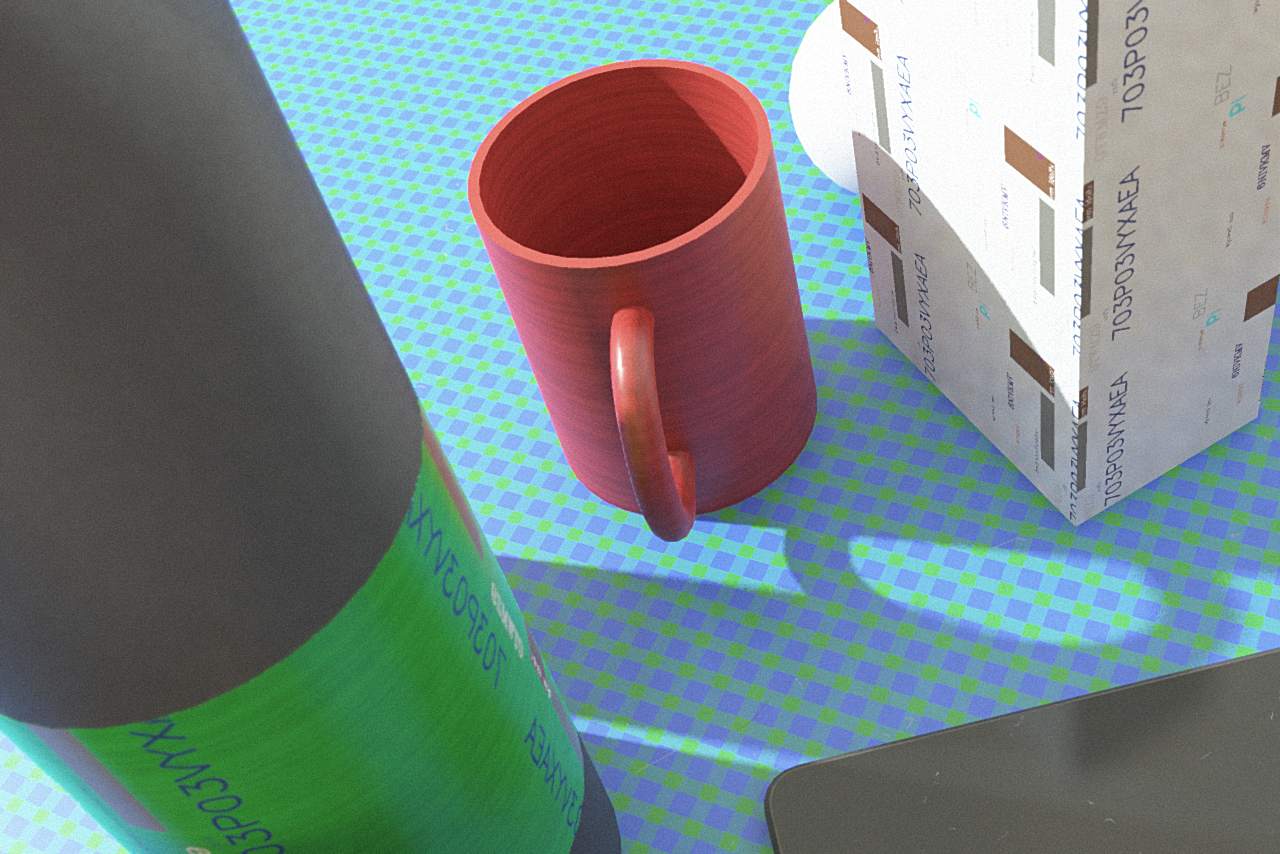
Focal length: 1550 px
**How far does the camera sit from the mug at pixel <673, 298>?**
36.4 cm

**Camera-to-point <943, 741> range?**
36.0 cm

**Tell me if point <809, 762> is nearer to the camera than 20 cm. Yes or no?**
no

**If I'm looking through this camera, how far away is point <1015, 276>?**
35.7 cm

